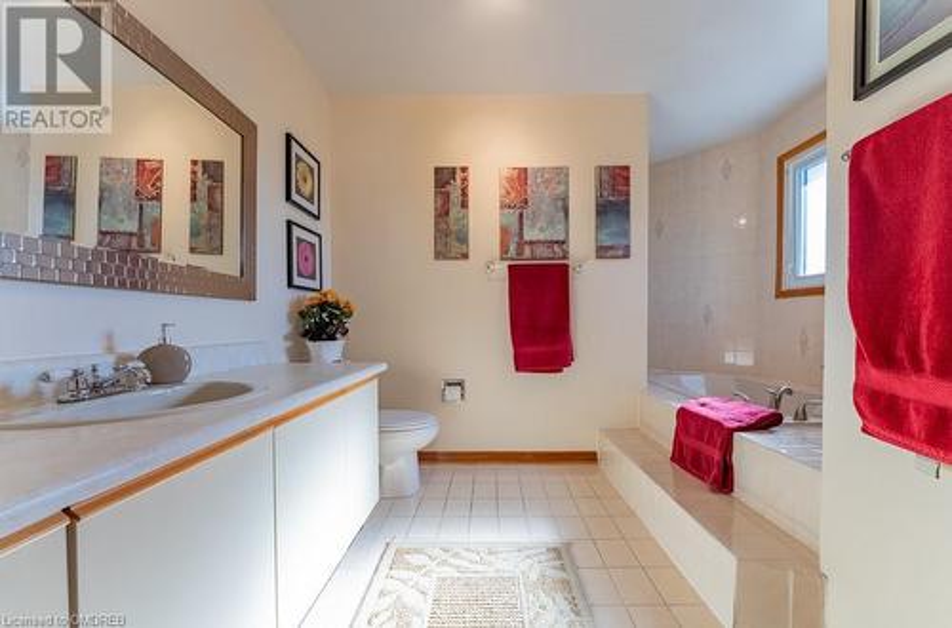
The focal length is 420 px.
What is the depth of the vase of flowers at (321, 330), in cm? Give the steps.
Edge pixels: (325, 289), (325, 363)
Real span ≈ 36.2 cm
Apparent span = 363 − 289 = 74 px
Distance from the camera = focal length × real span ÷ apparent span = 420 × 36.2 ÷ 74 = 205.5 cm
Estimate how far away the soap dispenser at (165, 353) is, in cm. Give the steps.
Edge pixels: (160, 325), (188, 376)
Real span ≈ 15.4 cm
Apparent span = √((188 − 160)² + (376 − 325)²) = 58 px
Distance from the camera = focal length × real span ÷ apparent span = 420 × 15.4 ÷ 58 = 111.5 cm
